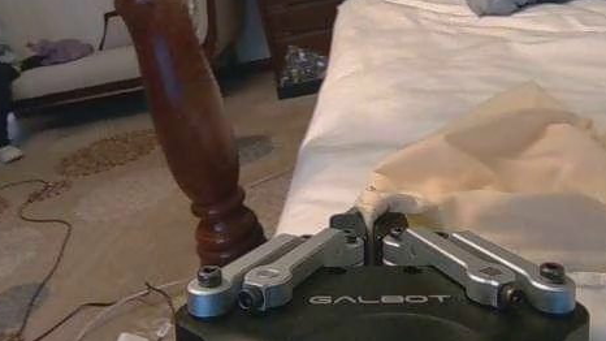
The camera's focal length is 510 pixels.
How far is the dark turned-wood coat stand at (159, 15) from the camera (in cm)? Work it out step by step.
Physical size ≈ 7.4 cm
Endpoints: (127, 26), (185, 7)
Size in the image = √((185 - 127)² + (26 - 7)²) = 61 px
Depth = focal length · physical size / size in the image = 510 · 7.4 / 61 = 61.9 cm
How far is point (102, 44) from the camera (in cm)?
375.5
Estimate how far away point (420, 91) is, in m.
0.691
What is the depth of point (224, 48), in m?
3.153
